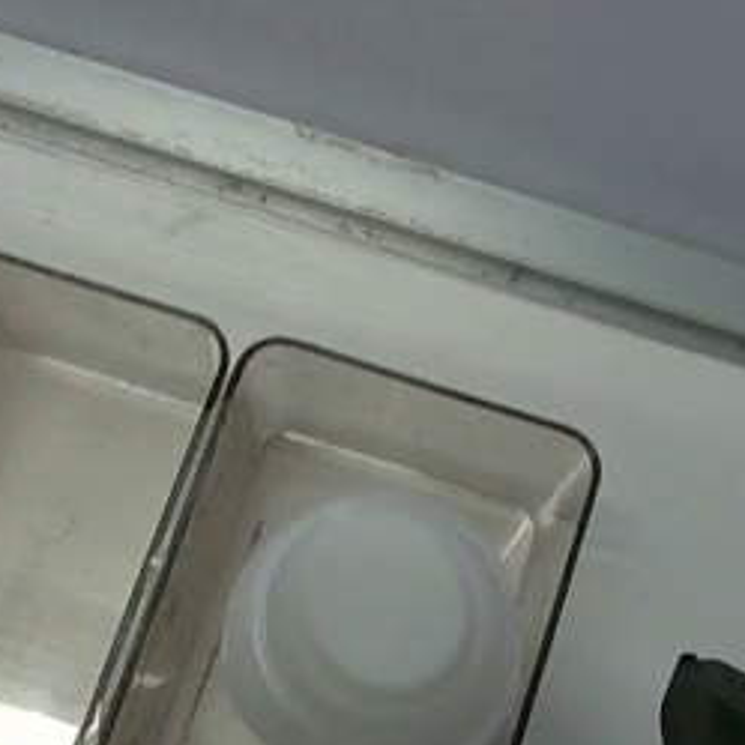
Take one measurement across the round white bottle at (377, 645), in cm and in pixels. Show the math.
Real size ~ 3.9 cm
Edge pixels: (261, 739), (492, 554)
Apparent size = sqrt((492 - 261)**2 + (739 - 554)**2) = 296 px
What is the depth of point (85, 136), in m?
0.335
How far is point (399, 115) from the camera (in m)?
0.326
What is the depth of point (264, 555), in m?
0.157
